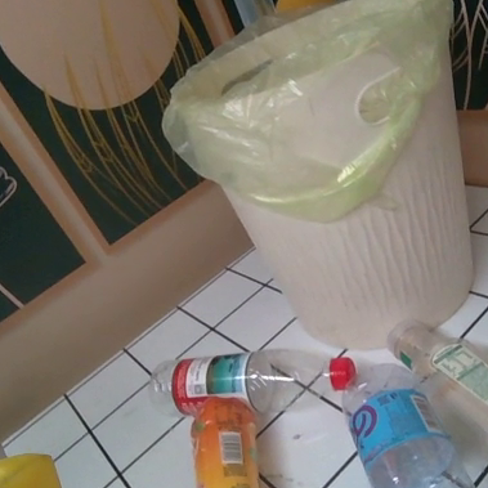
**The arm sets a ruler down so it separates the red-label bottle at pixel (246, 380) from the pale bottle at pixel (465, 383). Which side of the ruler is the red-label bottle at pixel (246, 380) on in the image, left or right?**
left

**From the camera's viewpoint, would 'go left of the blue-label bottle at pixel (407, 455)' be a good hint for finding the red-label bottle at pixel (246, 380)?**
yes

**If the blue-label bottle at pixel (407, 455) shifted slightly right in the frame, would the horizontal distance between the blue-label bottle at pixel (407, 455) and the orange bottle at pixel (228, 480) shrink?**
no

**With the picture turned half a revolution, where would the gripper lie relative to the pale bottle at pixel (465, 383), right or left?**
right

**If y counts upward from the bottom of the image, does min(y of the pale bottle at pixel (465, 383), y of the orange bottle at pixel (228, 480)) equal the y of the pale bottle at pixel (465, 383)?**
no

